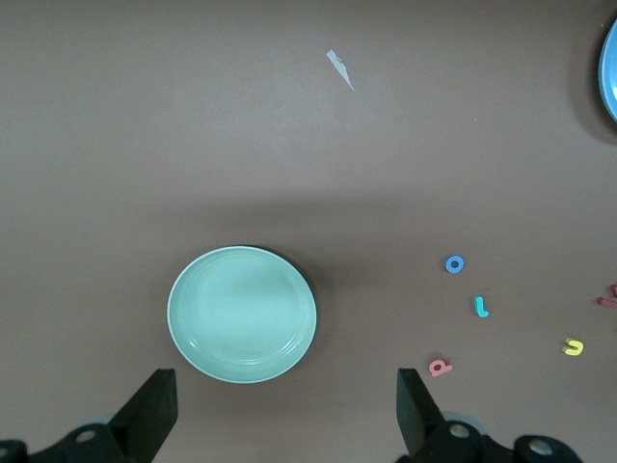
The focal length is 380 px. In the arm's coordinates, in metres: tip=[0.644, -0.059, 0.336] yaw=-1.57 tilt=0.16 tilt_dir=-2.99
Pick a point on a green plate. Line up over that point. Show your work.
Green plate: at (242, 313)
Spot straight below the gripper: (297, 218)
Error right in the image ≈ -0.080 m
Error up in the image ≈ -0.127 m
Image right, in the arm's axes = (cos(yaw), sin(yaw)) = (cos(-1.57), sin(-1.57)) = (0.001, -1.000)
Image up, in the arm's axes = (-sin(yaw), cos(yaw)) = (1.000, 0.001)
Move = error right × image right + error up × image up = -0.080 × (0.001, -1.000) + (-0.127) × (1.000, 0.001) = (-0.127, 0.080) m
Target = tip + move = (0.644, -0.059) + (-0.127, 0.080) = (0.517, 0.021) m
Distance to move = √((-0.127)² + 0.080²) = 0.150 m
Lined up before moving (within 0.02 m)? 0.150 ≥ 0.02, so no
